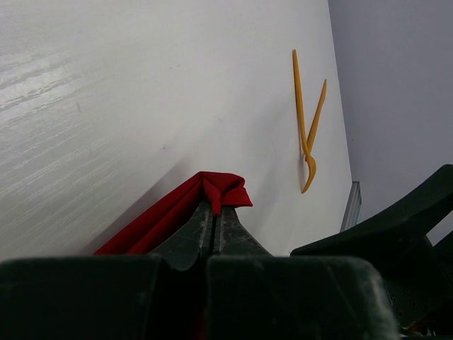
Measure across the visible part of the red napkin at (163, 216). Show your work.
True size ≈ 7.3 cm
Edge pixels: (106, 242), (244, 180)
Size in pixels = √((244 − 106)² + (242 − 180)²) = 151 px
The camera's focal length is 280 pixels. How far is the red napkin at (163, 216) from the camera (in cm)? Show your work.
Distance = focal length × true size ÷ size in pixels = 280 × 7.3 ÷ 151 = 13.5 cm
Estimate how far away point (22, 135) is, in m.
0.101
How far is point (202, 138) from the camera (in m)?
0.189
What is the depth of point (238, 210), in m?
0.228
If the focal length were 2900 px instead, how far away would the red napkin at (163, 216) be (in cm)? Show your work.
Distance = focal length × true size ÷ size in pixels = 2900 × 7.3 ÷ 151 = 140.2 cm
